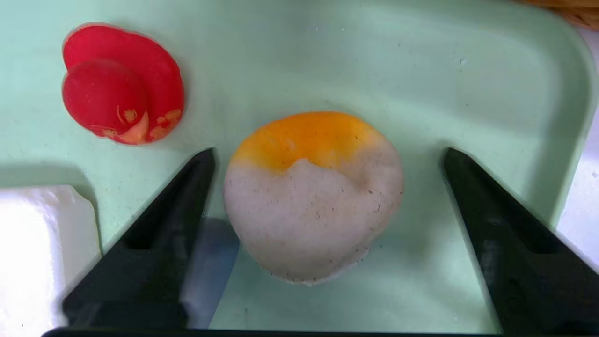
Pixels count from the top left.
> How about the bun, does it exceed 12 cm across?
Options: Yes | No
No
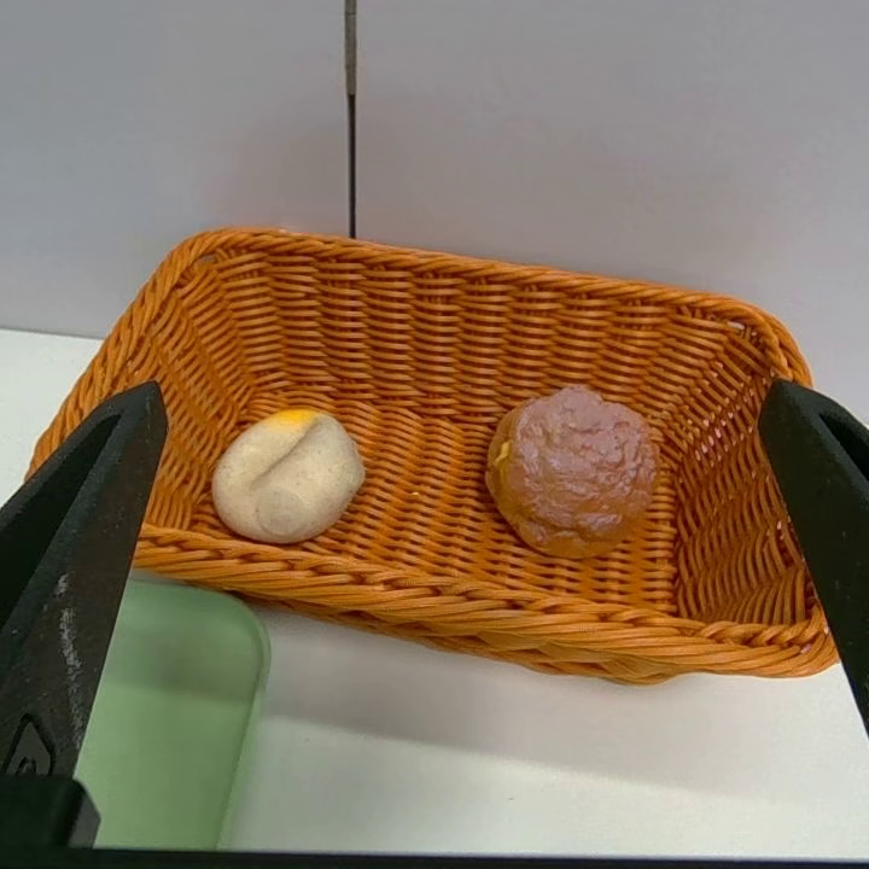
> How about the cream bun, does it exceed 10 cm across?
Options: Yes | No
No
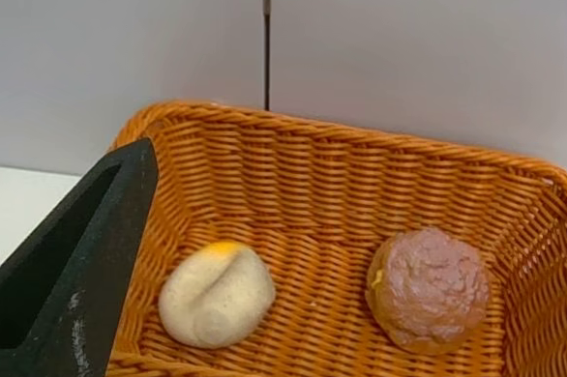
> How about the pale bun seen at (217, 293), does it exceed 4 cm across?
Options: Yes | No
Yes
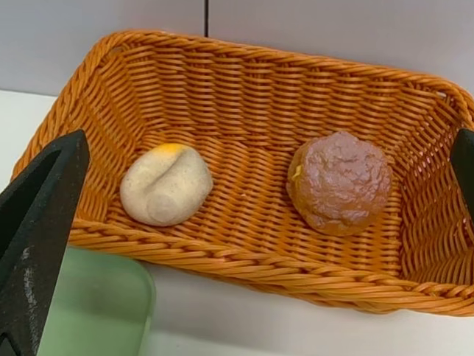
> How about the pinkish-brown puff, does it exceed 14 cm across?
Options: No | Yes
No
